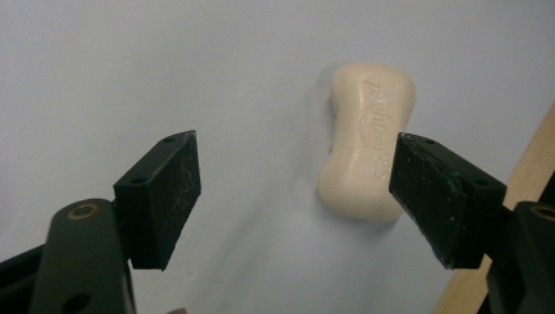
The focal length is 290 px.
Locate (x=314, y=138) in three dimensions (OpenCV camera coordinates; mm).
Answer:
(24, -13, 185)

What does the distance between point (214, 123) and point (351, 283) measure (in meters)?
0.129

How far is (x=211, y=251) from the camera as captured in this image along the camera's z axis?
16.6 centimetres

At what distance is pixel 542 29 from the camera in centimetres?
21.1

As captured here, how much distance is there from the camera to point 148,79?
0.192 m

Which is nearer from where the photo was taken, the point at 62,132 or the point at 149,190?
the point at 149,190

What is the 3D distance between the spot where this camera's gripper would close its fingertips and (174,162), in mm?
43

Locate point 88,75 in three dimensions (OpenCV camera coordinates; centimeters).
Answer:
(-12.8, -5.6, 19.1)

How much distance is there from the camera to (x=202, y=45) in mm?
199

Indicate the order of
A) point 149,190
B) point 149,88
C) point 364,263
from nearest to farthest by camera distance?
point 149,190
point 364,263
point 149,88

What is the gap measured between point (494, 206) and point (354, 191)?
0.080 metres

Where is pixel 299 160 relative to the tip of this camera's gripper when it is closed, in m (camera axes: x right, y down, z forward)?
(0.009, 0.007, 0.074)

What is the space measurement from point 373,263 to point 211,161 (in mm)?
116

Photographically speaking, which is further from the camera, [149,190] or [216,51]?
[216,51]

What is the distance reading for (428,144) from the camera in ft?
0.307

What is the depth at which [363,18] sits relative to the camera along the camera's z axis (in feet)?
0.685

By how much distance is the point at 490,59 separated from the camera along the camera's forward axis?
0.204 metres

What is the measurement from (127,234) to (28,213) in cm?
14.4

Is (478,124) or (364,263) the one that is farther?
(478,124)

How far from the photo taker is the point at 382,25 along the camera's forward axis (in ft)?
0.682

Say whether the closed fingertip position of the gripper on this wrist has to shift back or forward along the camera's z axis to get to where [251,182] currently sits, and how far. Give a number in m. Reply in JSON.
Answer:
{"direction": "forward", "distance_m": 0.069}

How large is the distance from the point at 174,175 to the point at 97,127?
13.2 centimetres

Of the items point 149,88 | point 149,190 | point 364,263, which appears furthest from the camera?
point 149,88

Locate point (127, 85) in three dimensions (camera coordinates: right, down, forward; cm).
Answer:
(-10.1, -4.8, 19.0)

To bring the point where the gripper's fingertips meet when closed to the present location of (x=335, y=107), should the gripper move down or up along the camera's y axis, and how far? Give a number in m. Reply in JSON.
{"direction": "up", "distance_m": 0.025}

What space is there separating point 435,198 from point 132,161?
0.167 meters

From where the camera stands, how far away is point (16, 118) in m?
0.182
